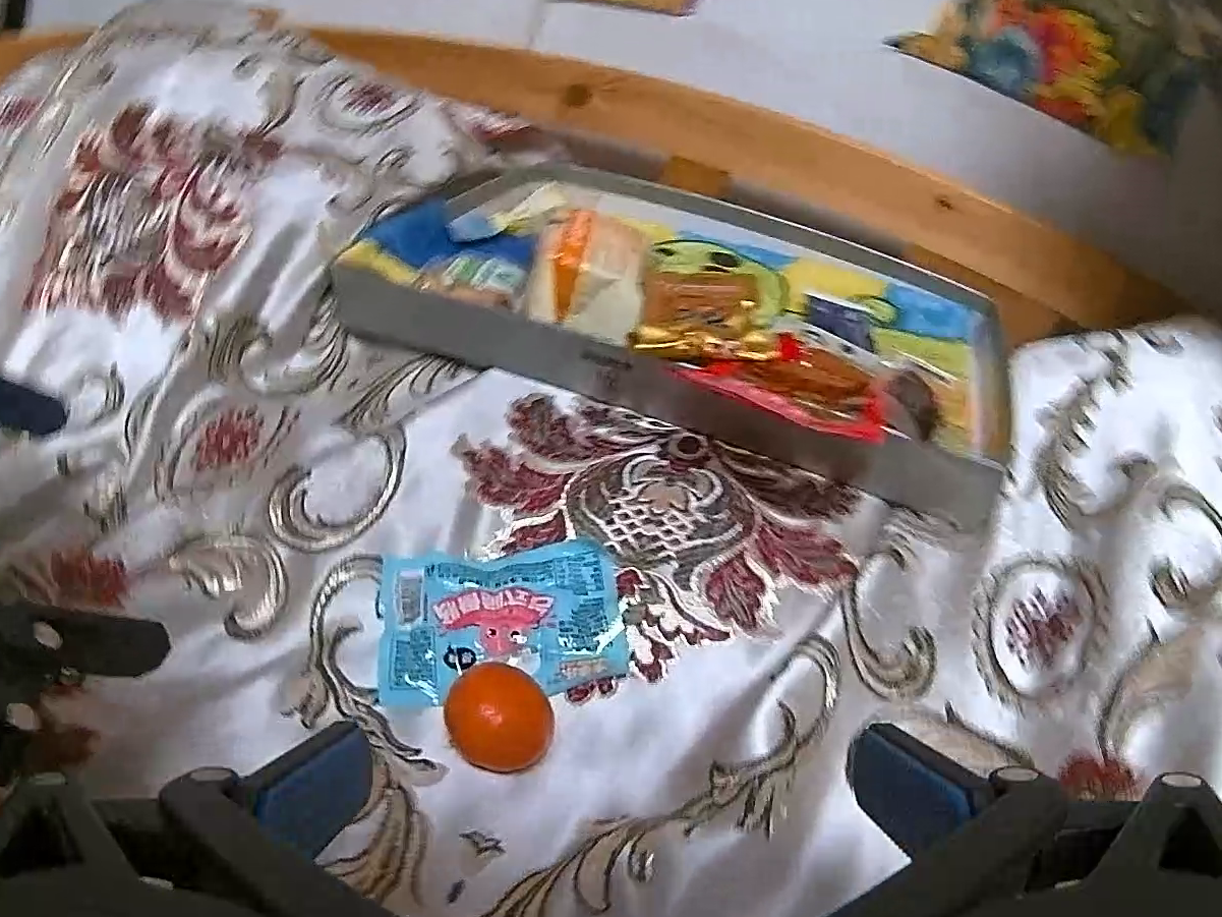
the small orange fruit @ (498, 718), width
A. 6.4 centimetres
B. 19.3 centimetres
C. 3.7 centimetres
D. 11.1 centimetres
C
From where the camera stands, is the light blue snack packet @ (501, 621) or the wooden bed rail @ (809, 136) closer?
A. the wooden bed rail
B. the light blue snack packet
B
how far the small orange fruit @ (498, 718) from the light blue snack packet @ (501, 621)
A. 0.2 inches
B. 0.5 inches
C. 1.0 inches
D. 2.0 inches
D
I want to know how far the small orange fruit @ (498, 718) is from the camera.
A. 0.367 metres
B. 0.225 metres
B
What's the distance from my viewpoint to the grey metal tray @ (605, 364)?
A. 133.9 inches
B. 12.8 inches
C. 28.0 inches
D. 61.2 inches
B
